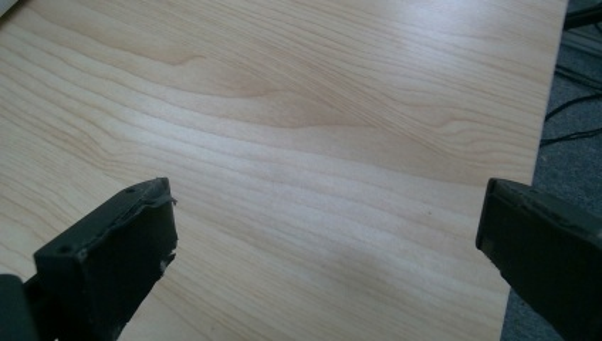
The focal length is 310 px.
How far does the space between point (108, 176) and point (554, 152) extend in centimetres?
109.2

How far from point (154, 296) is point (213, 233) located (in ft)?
0.120

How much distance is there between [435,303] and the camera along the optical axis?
140 mm

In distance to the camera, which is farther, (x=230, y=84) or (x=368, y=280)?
(x=230, y=84)

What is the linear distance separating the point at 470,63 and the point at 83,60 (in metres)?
0.231

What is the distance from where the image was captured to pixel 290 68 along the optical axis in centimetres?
18.1

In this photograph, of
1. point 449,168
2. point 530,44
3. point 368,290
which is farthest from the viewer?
point 530,44

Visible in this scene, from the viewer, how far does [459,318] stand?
13.8 centimetres

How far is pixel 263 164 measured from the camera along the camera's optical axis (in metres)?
0.160

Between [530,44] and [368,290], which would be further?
[530,44]

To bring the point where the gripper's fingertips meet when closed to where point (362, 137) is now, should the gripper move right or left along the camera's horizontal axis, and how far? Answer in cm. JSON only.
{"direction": "right", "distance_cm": 2.5}

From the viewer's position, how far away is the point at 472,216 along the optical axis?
6.08 inches

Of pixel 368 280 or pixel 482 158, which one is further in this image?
pixel 482 158

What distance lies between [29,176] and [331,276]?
157mm

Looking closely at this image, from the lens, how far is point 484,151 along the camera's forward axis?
0.167 meters

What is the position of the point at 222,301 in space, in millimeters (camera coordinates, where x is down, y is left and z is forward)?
(58, 35, 136)

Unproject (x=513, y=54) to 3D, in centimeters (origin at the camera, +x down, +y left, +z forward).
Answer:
(-7.2, -13.3, 19.2)

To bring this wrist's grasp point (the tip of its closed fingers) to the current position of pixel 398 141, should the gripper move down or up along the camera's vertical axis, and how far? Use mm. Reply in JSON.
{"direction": "up", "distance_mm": 22}

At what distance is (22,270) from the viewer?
0.444ft

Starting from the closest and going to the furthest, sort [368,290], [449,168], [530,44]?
1. [368,290]
2. [449,168]
3. [530,44]

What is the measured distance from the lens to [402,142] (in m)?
0.167

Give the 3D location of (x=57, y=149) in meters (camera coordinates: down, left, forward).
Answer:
(-0.010, 0.125, 0.158)

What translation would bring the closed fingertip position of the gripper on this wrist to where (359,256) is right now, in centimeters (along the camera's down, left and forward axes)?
(3.4, -1.9, 3.3)

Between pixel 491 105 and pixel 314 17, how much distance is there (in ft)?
0.392

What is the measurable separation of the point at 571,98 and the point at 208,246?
1.208 m

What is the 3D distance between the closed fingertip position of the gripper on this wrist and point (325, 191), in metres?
0.044

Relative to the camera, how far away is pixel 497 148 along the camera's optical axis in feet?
0.553
